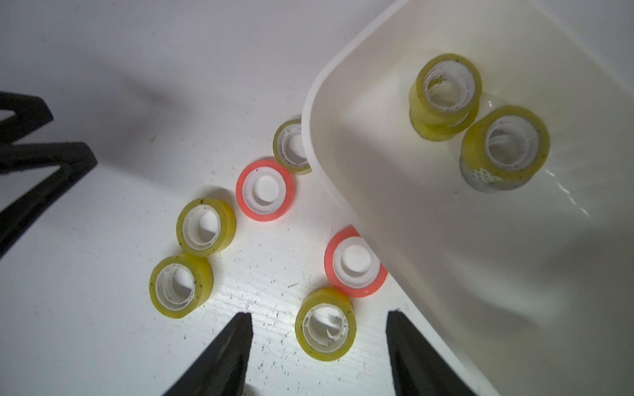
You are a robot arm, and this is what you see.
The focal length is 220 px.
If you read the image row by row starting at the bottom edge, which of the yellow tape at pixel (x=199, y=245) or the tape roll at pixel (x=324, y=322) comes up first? the tape roll
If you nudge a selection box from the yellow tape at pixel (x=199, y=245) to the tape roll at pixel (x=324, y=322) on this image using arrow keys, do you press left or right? right
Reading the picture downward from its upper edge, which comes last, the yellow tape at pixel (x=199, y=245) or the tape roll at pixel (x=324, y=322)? the tape roll
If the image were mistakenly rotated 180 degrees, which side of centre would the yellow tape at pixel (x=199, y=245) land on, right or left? right
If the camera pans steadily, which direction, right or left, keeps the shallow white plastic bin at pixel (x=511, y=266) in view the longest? right
